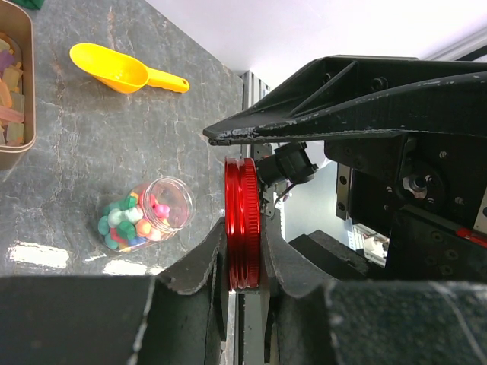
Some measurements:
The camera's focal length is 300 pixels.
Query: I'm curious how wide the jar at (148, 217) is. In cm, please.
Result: 7.3
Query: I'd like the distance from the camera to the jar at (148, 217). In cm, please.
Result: 34.0
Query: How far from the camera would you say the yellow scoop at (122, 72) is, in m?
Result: 0.470
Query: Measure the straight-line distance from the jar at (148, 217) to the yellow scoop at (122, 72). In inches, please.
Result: 10.4
